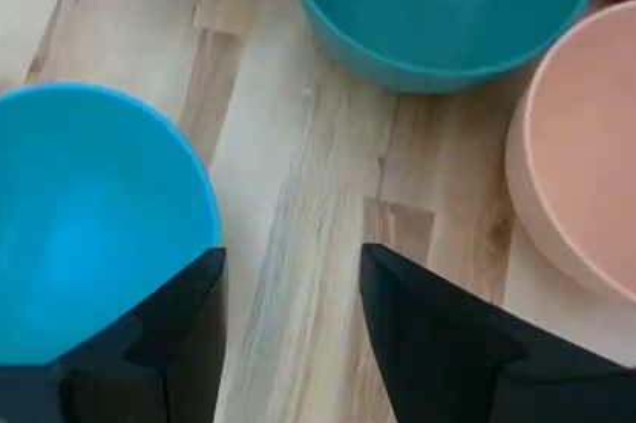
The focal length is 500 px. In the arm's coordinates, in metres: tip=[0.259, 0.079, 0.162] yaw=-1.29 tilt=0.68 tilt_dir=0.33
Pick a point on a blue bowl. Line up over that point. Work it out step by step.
Blue bowl: at (42, 232)
Spot straight below the gripper: (279, 316)
Offset right in the image: about -0.130 m
Offset up in the image: about 0.046 m
Image right, in the arm's axes = (cos(yaw), sin(yaw)) = (cos(-1.29), sin(-1.29)) = (0.277, -0.961)
Image up, in the arm's axes = (-sin(yaw), cos(yaw)) = (0.961, 0.277)
Move = offset right * image right + offset up * image up = -0.130 * (0.277, -0.961) + 0.046 * (0.961, 0.277) = (0.008, 0.138) m
New position = tip + move = (0.259, 0.079) + (0.008, 0.138) = (0.267, 0.217) m
Length of the move = sqrt(0.008^2 + 0.138^2) = 0.138 m
Already lined up (within 0.02 m)? 0.138 >= 0.02, so no
